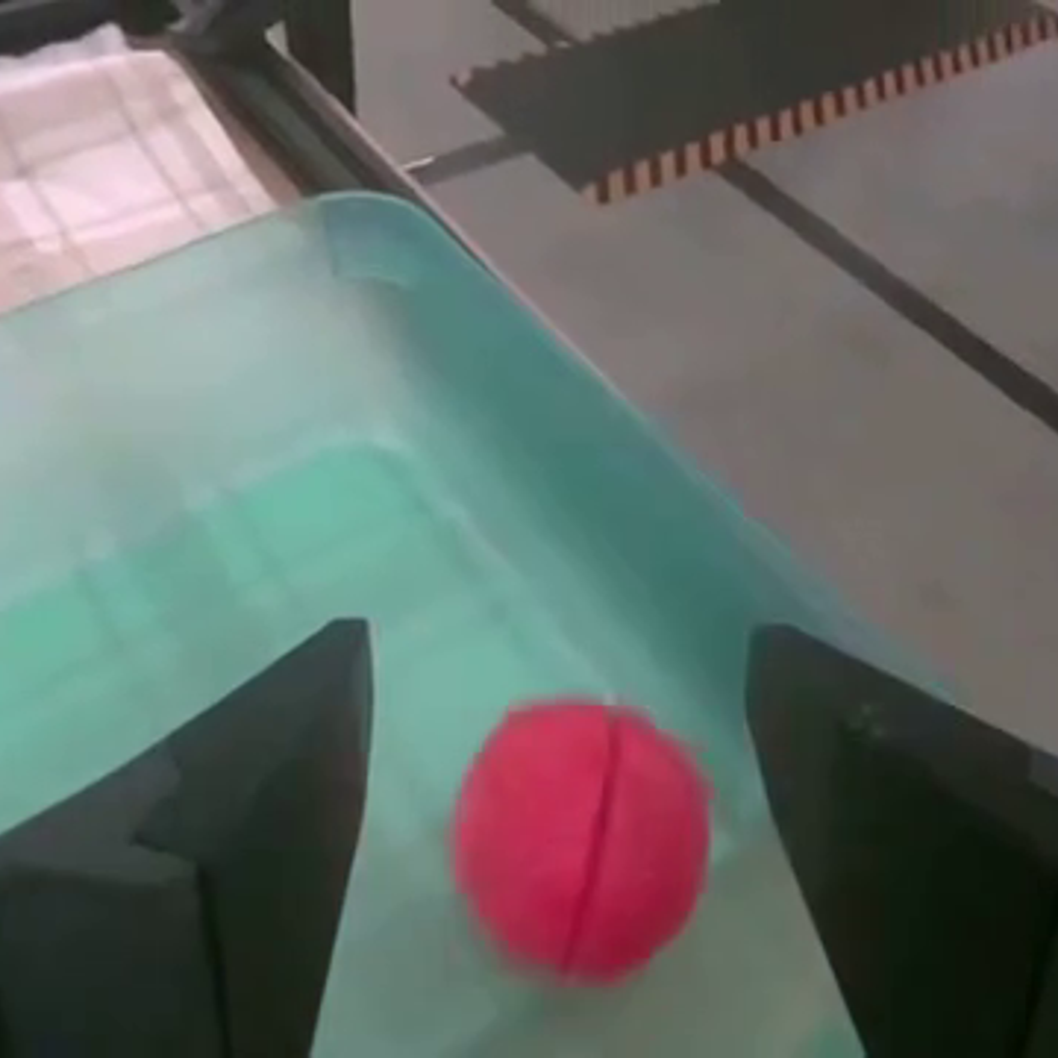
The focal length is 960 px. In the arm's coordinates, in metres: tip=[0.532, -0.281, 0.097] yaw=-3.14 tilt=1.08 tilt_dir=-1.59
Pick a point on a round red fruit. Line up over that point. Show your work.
Round red fruit: at (586, 839)
Spot straight below the gripper: (501, 886)
Offset right in the picture ≈ 0.013 m
Offset up in the picture ≈ 0.004 m
Picture right, in the arm's axes = (cos(yaw), sin(yaw)) = (cos(-3.14), sin(-3.14)) = (-1.000, -0.002)
Picture up, in the arm's axes = (-sin(yaw), cos(yaw)) = (0.002, -1.000)
Move = offset right × picture right + offset up × picture up = 0.013 × (-1.000, -0.002) + 0.004 × (0.002, -1.000) = (-0.013, -0.004) m
Target = tip + move = (0.532, -0.281) + (-0.013, -0.004) = (0.519, -0.285) m
Length of the move = √((-0.013)² + (-0.004)²) = 0.014 m
Lined up before moving (within 0.02 m)? 0.014 < 0.02, so yes
